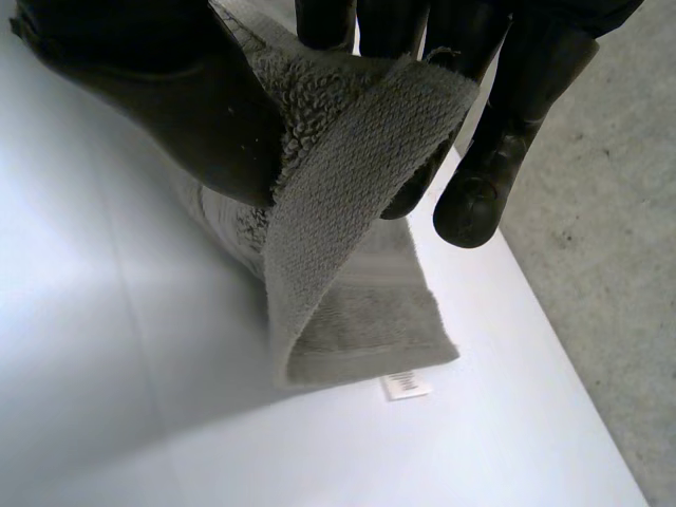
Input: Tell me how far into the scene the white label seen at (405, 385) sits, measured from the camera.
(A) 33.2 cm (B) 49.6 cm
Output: (A) 33.2 cm
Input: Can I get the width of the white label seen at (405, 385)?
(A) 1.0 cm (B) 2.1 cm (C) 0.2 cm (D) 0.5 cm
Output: (B) 2.1 cm
